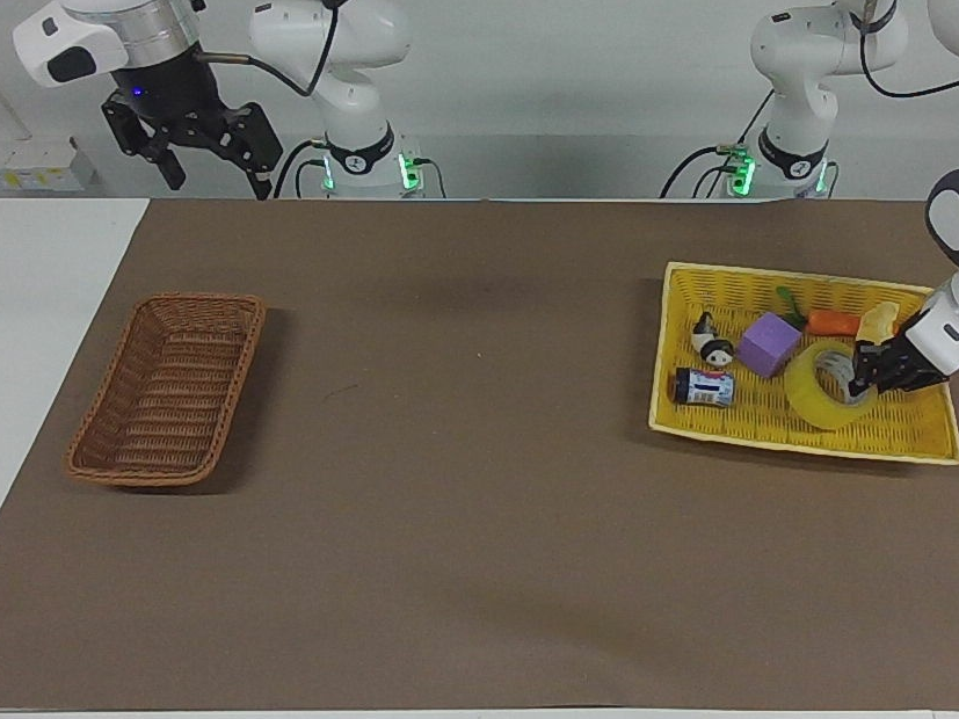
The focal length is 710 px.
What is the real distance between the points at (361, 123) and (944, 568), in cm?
110.9
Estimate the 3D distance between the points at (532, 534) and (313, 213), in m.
0.683
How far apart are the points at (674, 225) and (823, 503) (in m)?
0.523
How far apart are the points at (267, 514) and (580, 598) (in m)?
0.410
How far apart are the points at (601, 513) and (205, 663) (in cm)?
48.6
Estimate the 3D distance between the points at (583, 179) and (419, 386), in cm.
117.8
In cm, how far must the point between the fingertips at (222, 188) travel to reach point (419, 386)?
40.5
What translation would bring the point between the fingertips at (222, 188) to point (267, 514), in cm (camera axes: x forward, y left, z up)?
19.2, 3.4, -37.6
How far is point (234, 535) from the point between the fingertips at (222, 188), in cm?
44.0
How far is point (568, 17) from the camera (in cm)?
164.0
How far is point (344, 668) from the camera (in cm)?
80.3
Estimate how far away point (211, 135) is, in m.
0.640
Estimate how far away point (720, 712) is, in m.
0.777
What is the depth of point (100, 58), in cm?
53.7
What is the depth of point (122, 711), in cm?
77.4
